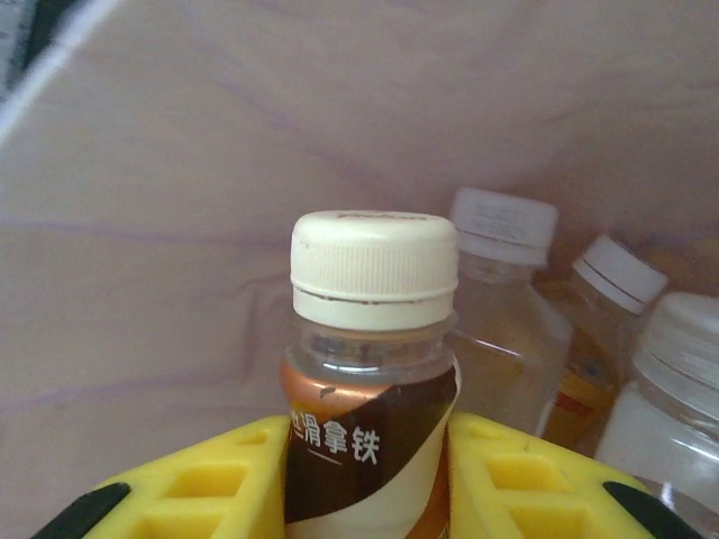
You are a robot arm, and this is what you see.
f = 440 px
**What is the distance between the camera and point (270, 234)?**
0.132 meters

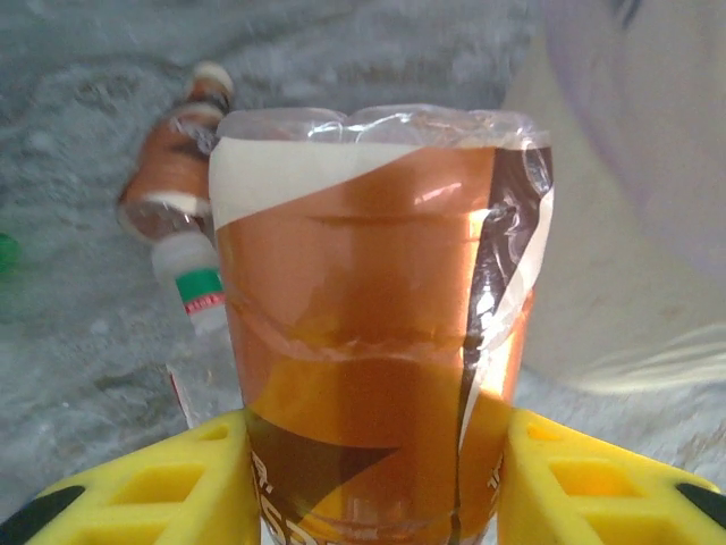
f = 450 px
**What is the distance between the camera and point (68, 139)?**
0.359 meters

